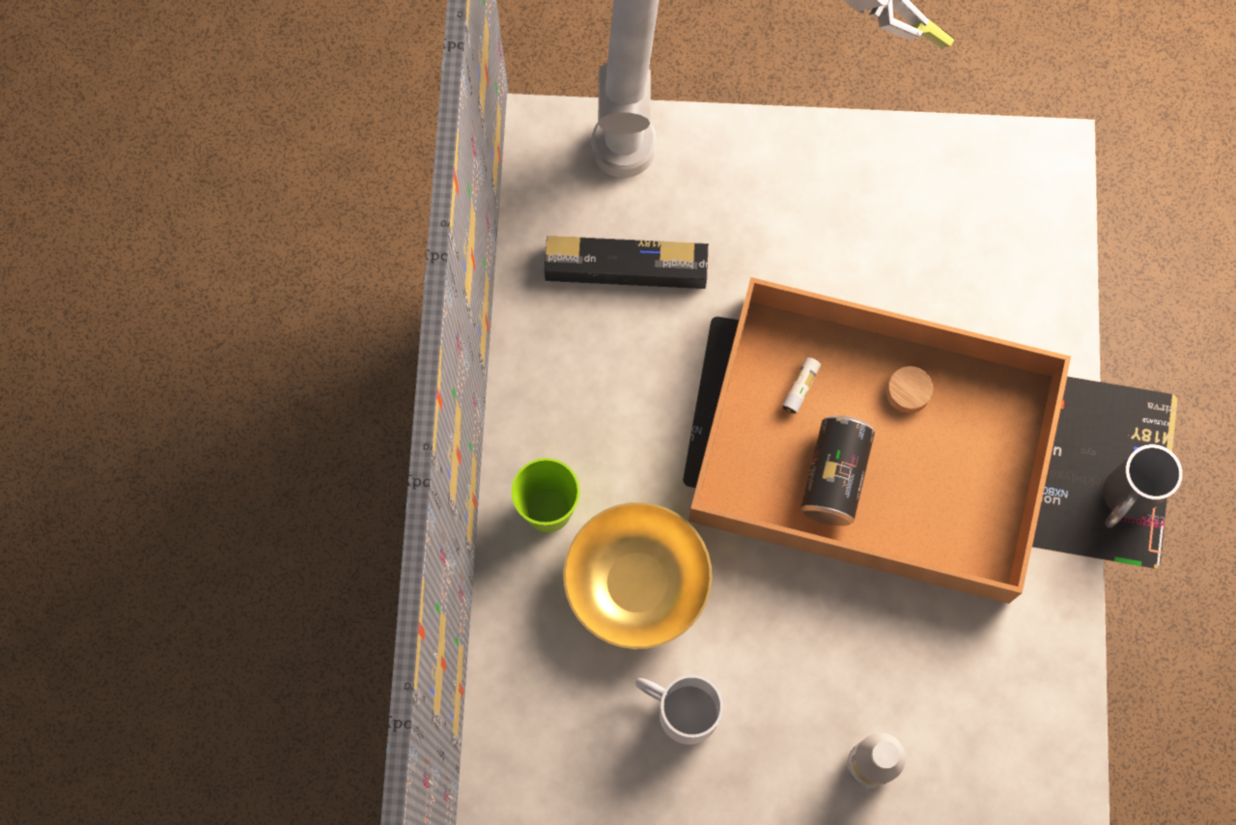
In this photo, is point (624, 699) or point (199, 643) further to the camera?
point (199, 643)

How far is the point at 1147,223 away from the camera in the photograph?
10.451 ft

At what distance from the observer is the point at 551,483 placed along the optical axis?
225.2cm

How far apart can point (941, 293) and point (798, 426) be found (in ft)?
0.84

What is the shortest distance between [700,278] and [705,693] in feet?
1.68

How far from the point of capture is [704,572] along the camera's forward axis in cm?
220.4

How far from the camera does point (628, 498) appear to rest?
227.2 cm

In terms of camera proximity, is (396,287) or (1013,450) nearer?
(1013,450)

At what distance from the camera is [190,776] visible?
2937 millimetres

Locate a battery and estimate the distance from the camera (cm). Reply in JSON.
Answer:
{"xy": [800, 385], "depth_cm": 228.5}

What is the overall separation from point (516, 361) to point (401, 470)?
2.632 feet

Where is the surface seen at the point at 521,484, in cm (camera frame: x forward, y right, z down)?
(220.5, -11.5, 8.6)

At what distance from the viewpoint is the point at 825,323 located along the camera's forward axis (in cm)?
232.9

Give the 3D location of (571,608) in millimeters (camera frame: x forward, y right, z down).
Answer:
(2179, -55, 230)

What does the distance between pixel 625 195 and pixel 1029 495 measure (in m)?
0.63

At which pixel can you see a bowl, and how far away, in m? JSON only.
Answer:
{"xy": [637, 575], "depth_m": 2.243}

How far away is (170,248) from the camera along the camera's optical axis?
3174 mm

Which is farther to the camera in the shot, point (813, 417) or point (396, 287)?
point (396, 287)

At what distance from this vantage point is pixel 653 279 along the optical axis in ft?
7.61
